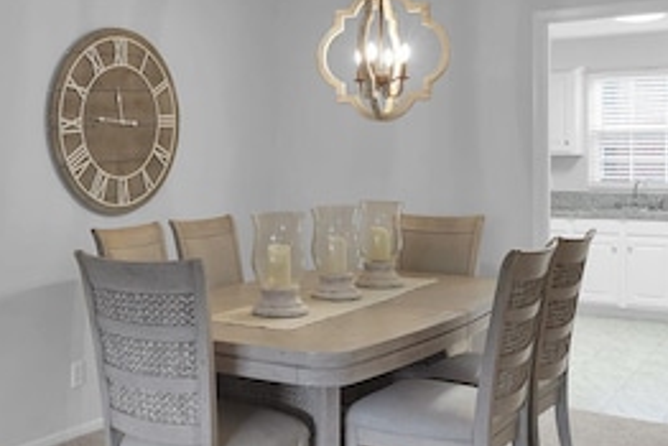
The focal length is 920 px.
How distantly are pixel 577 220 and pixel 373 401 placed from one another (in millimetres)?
4993

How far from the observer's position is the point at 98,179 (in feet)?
13.6

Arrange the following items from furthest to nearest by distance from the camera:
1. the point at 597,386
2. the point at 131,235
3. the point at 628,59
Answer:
the point at 628,59 > the point at 597,386 > the point at 131,235

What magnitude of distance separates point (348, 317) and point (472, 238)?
4.34ft

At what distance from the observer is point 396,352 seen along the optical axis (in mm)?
2869

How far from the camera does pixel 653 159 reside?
7.67m

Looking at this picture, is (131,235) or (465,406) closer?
(465,406)

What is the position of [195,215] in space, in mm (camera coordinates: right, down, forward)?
(-746, -43, 4854)

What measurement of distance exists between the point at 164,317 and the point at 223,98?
2.73m

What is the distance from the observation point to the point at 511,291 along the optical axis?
2.78 meters

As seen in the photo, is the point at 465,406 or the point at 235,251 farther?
the point at 235,251

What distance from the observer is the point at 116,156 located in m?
4.25

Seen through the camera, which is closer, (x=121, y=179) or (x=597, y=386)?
(x=121, y=179)

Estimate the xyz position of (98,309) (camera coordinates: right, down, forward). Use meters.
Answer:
(-0.69, 0.25, 2.63)

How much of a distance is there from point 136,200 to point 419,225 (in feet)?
4.48

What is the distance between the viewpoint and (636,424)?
14.7ft

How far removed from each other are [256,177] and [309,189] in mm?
334

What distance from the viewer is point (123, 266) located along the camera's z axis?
97.3 inches

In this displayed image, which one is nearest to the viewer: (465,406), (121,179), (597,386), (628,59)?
(465,406)

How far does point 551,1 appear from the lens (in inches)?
185

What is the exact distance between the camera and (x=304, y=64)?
214 inches

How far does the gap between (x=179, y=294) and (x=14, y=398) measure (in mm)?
1692

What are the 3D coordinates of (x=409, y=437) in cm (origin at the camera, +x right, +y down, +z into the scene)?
(23, 67, 298)
